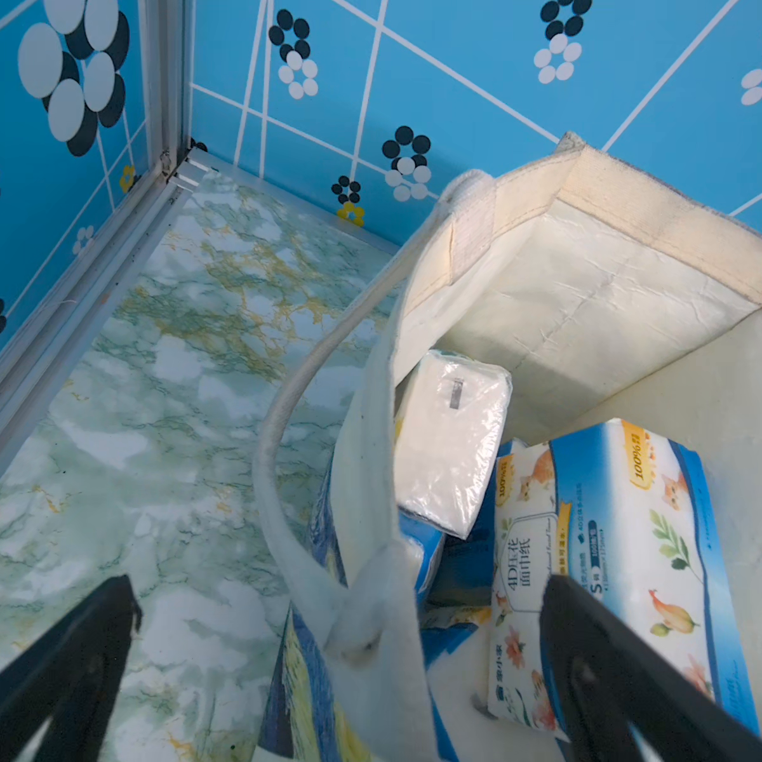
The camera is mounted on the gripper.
Moving straight along its axis, the tool tip reaches the level of the canvas bag @ [646, 315] after 18.4 cm.
The off-center distance of the canvas bag @ [646, 315] from the gripper centerline is 19.6 cm right.
